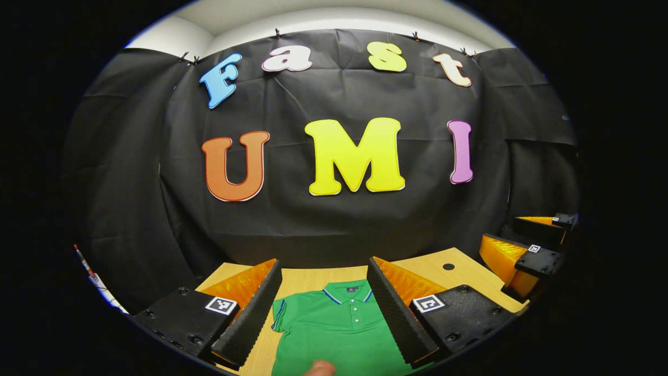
Checking: how far is pixel column 382, row 108 from my camera right now?
58.6 centimeters.

Checking: how far is pixel column 366, row 211 from my camera right now?
60.4 centimeters.

Checking: how far is pixel column 467, row 204 from my camera right now?
58.6 centimeters.

Checking: how far is pixel column 466, row 197 from my camera right now?
58.3 centimeters.

